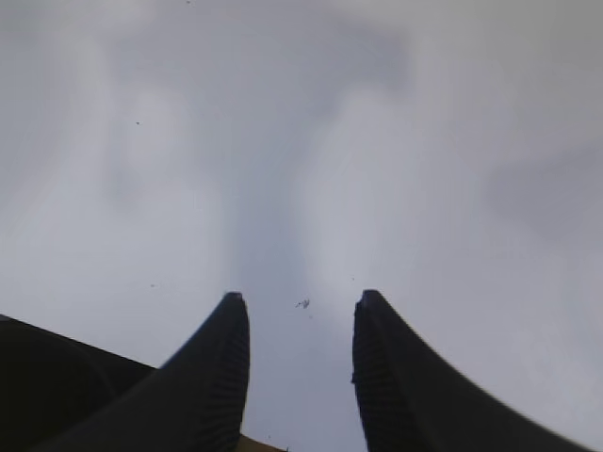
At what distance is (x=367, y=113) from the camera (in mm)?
270

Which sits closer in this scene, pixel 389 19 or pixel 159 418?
pixel 159 418

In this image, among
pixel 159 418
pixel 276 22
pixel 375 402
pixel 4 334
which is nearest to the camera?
pixel 159 418

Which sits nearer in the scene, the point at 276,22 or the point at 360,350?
the point at 360,350

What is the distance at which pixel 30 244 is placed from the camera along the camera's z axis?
279 millimetres

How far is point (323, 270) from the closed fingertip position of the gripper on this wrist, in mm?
165

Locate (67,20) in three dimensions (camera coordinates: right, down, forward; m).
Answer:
(-0.132, -0.105, 0.260)

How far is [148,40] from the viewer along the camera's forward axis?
0.262 m

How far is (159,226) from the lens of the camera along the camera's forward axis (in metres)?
0.279

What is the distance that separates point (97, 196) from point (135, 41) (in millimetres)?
92

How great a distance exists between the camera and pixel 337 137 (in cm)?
27.2

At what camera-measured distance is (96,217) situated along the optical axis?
0.277m

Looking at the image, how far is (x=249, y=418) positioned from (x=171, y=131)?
188 mm

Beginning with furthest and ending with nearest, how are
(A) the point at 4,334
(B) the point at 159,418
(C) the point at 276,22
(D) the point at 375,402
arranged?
(A) the point at 4,334
(C) the point at 276,22
(D) the point at 375,402
(B) the point at 159,418

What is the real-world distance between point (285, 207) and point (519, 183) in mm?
140

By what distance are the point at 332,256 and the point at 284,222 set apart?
3.6 centimetres

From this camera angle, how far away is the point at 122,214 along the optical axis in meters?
0.277

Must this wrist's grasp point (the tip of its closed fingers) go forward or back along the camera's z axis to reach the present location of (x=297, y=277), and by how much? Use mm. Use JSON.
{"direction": "forward", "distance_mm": 164}

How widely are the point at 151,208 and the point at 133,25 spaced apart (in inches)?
4.08

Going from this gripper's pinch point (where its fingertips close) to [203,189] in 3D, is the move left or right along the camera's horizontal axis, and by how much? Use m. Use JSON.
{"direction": "left", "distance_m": 0.058}

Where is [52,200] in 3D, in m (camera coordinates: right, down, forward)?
(-0.149, -0.005, 0.276)

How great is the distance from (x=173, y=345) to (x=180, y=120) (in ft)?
0.456

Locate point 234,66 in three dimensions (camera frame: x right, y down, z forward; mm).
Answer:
(-40, -81, 265)

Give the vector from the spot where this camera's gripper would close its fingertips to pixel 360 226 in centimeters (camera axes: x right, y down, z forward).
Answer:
(3.6, -1.4, 15.9)

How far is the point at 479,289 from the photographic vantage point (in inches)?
11.32

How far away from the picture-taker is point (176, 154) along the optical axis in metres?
0.272
